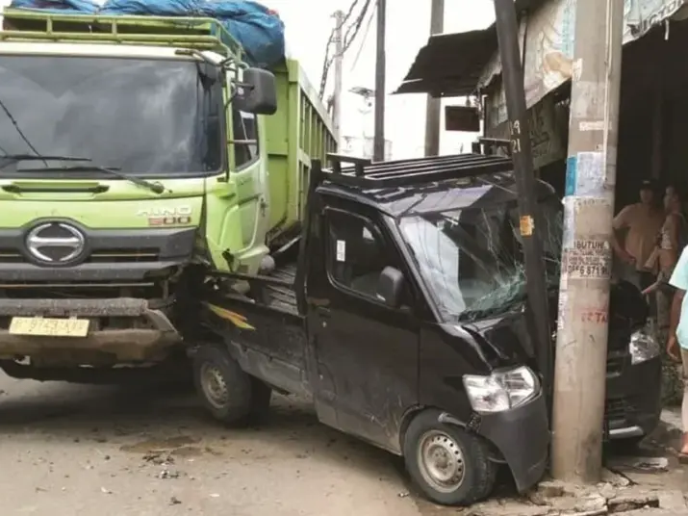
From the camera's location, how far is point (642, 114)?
11.1 metres

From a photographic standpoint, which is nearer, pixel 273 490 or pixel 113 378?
pixel 273 490

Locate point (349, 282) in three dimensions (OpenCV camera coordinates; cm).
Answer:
(4, 16, 567)

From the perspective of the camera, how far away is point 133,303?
19.9 ft

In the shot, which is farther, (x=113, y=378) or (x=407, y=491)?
(x=113, y=378)

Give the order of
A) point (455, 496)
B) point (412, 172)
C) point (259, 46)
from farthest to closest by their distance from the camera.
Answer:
point (259, 46), point (412, 172), point (455, 496)

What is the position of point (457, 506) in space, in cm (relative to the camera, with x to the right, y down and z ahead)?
(65, 143, 505)

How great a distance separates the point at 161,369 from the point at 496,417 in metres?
3.34

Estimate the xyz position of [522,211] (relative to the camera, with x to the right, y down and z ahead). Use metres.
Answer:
(1.07, -0.28, 5.26)

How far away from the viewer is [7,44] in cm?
664

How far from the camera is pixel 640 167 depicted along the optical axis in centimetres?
1126

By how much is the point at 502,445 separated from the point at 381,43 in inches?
567

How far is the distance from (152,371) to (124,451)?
986 millimetres

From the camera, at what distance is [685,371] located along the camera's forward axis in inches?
211

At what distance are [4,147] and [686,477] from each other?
16.8 feet

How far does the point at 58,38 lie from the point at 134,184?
4.85 feet

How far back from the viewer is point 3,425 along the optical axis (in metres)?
7.11

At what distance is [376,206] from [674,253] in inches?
152

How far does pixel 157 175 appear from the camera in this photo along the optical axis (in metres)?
6.36

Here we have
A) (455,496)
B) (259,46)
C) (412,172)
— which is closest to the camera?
(455,496)

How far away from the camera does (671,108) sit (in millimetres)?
10182

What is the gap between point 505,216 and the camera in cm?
580
